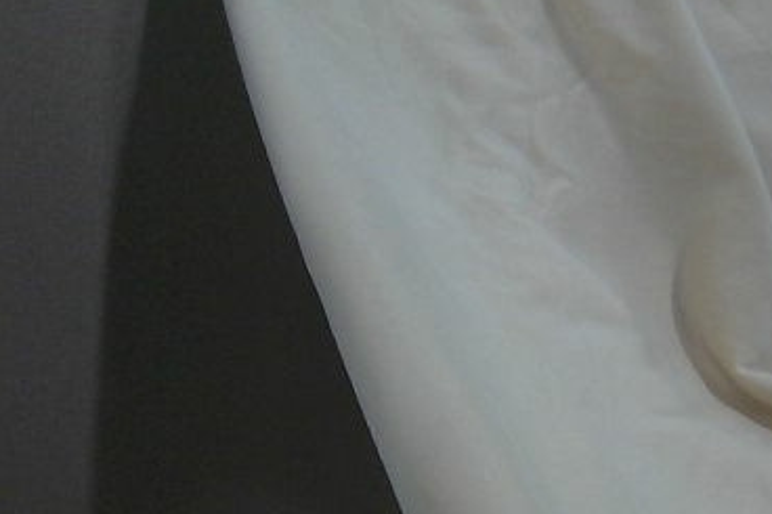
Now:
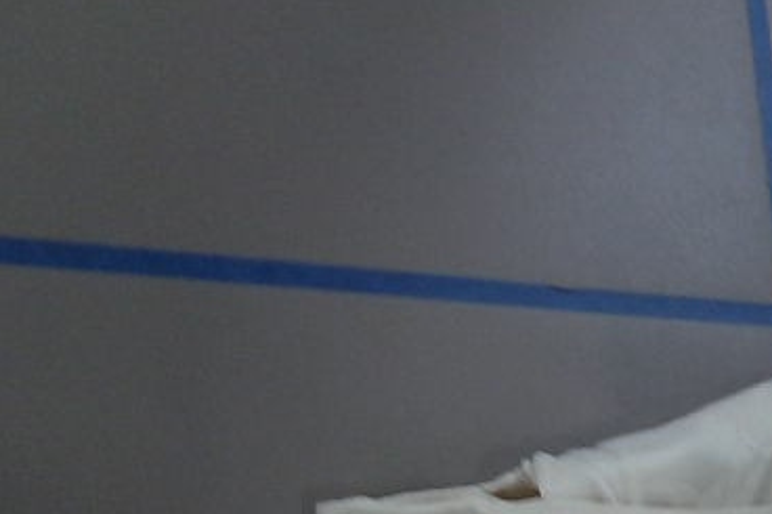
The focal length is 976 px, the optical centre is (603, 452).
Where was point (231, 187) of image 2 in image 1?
out of view
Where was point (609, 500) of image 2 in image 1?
out of view
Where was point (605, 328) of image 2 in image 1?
out of view
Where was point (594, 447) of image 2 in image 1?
out of view
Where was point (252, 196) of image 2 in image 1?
out of view
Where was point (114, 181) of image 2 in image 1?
out of view
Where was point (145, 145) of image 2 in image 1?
out of view
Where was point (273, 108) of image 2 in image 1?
out of view
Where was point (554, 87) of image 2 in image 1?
out of view
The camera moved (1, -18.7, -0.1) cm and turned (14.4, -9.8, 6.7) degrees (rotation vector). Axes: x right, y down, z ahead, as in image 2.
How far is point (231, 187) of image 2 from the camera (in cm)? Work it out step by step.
In image 1: out of view, so can't triangulate
Depth by eye: about 35.2 cm
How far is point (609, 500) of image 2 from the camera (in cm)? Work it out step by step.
In image 1: out of view, so can't triangulate
Depth by eye: about 34.0 cm
